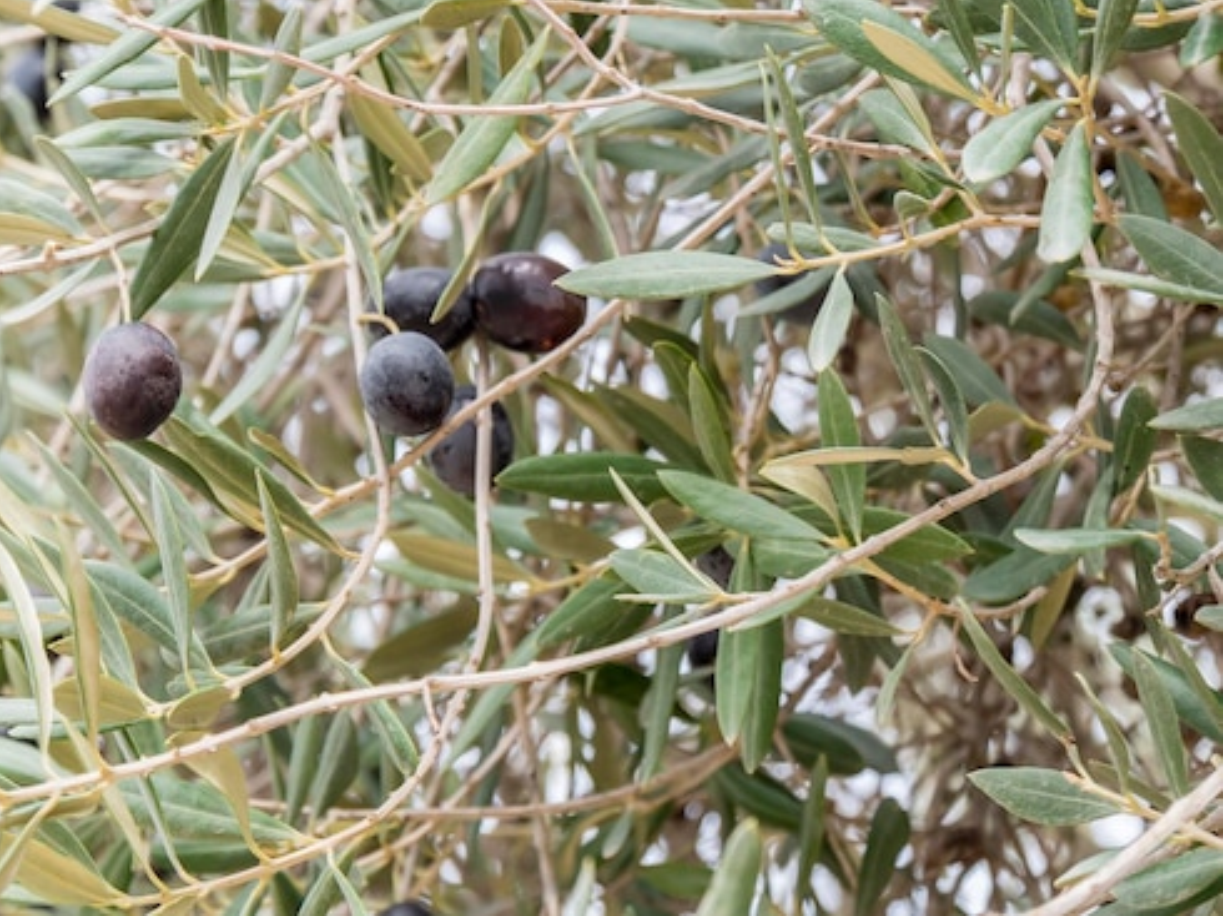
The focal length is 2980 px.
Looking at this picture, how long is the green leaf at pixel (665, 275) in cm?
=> 4.0 cm
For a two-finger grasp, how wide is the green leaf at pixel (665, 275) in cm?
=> 0.8 cm
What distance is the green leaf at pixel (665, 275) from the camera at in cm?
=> 54.3 cm
